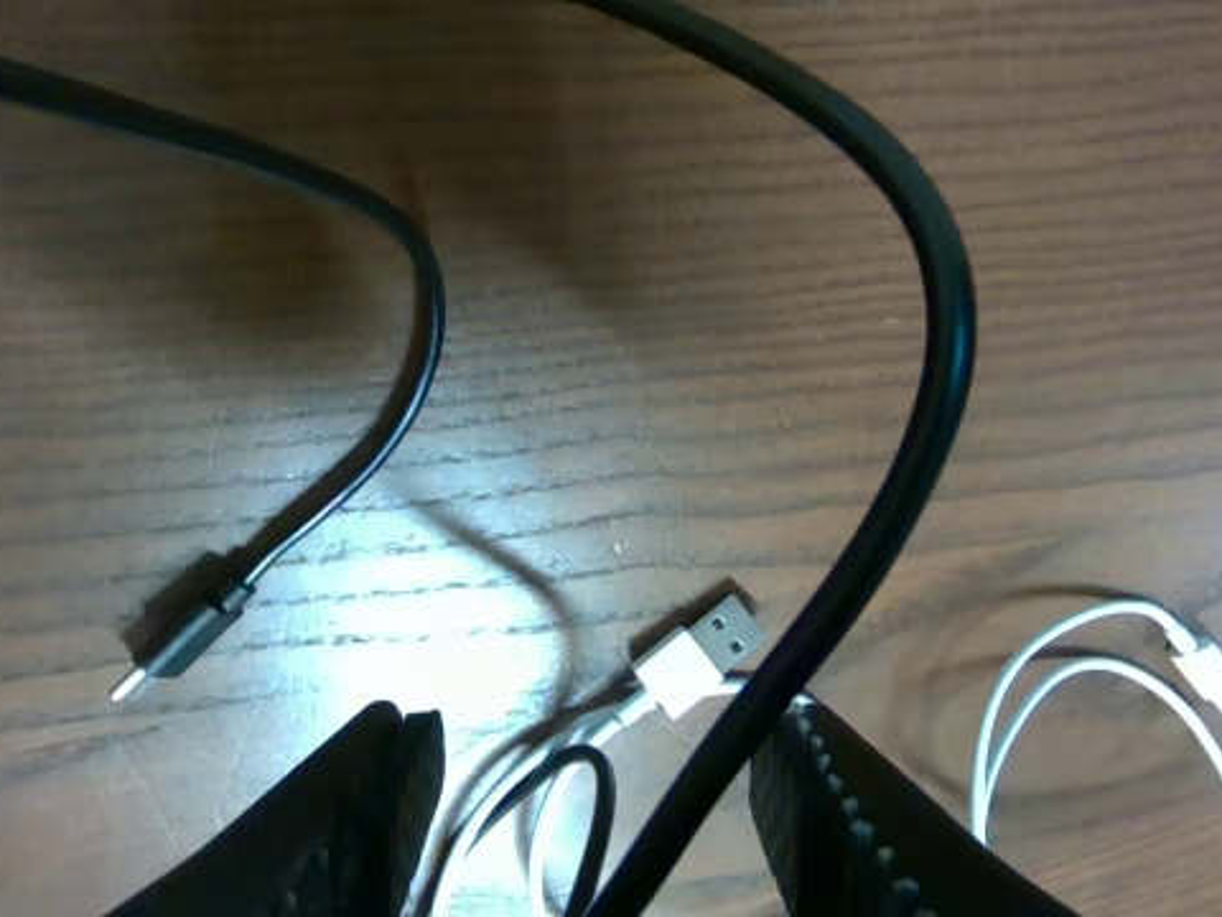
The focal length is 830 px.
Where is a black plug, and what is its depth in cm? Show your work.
Pixel: (194, 607)
Endpoints: (110, 692), (240, 563)
Apparent size = √((240 − 110)² + (692 − 563)²) = 183 px
Real size ≈ 3.4 cm
Distance = focal length × real size ÷ apparent size = 830 × 3.4 ÷ 183 = 15.4 cm
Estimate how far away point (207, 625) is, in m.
0.144
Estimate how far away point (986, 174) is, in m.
0.155
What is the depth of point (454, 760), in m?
0.168
